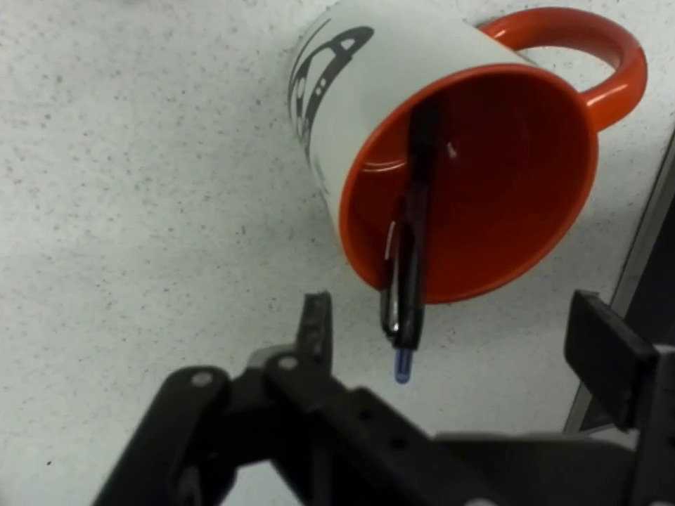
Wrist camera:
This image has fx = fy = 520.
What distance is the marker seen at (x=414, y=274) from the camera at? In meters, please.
About 0.162 meters.
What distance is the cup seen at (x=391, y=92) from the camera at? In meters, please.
About 0.137 meters.
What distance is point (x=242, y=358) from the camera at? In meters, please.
About 0.311 meters.
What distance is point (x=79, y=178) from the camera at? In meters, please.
About 0.223 meters.
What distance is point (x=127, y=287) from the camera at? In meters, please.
About 0.262 meters.
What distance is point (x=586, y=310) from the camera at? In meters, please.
About 0.149 meters.
